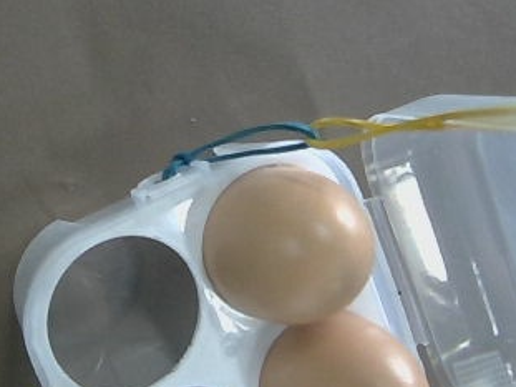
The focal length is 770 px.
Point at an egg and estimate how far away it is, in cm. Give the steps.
Position in the image: (286, 235)
Opposite edges: (207, 224), (371, 265)
Size in the image = sqrt((371 - 207)^2 + (265 - 224)^2) = 169 px
Actual size: about 4.5 cm
Distance from the camera = focal length * actual size / size in the image = 770 * 4.5 / 169 = 20.5 cm
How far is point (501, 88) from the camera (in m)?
0.289
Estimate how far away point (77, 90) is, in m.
0.233
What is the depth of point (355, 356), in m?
0.210
